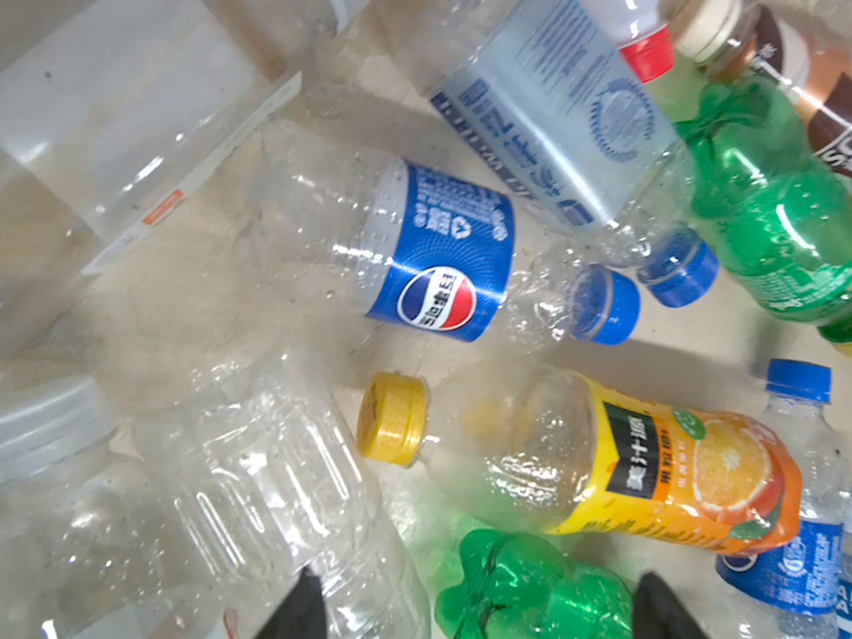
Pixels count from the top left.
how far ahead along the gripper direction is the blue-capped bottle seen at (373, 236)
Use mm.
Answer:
approximately 99 millimeters
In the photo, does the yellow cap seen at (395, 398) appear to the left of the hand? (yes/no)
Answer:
yes
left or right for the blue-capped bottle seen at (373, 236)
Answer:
left
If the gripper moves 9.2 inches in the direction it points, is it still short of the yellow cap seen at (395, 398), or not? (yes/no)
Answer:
no
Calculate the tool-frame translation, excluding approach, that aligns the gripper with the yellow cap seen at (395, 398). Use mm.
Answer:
left 32 millimeters; down 38 millimeters
